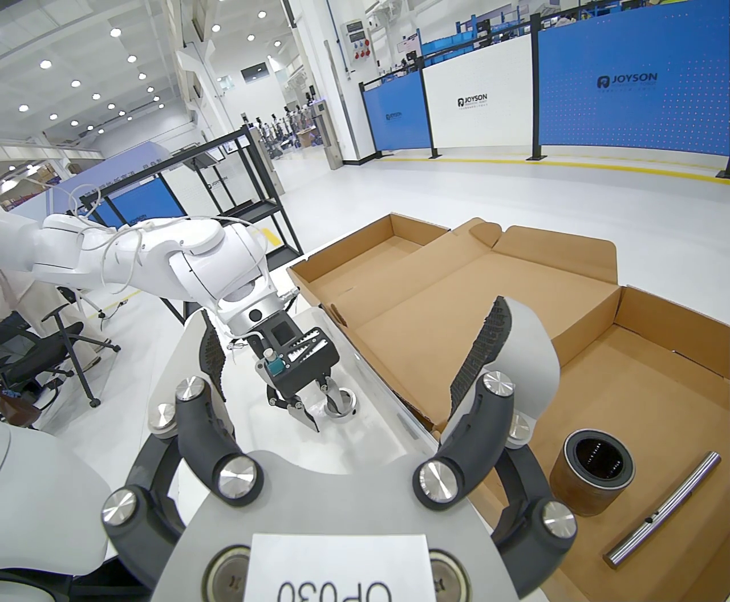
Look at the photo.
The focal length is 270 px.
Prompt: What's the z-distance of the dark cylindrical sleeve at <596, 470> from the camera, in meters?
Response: 0.22

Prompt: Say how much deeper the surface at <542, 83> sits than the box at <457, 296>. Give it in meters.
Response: 1.91

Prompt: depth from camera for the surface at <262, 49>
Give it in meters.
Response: 4.91

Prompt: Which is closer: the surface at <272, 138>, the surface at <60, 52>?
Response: surface at <60, 52>

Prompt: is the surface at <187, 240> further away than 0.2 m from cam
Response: yep

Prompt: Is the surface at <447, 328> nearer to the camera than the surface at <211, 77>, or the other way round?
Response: surface at <447, 328>

